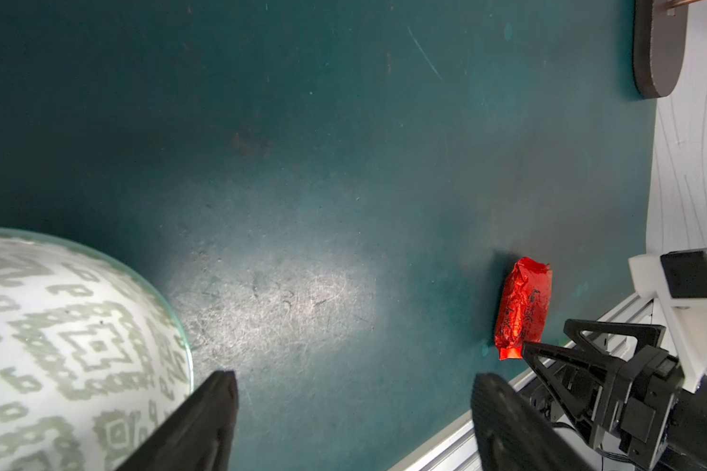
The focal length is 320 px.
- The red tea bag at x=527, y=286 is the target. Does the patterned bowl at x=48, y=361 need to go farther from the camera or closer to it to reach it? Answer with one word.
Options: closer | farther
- farther
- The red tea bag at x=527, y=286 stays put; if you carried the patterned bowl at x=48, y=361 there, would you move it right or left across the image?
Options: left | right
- right
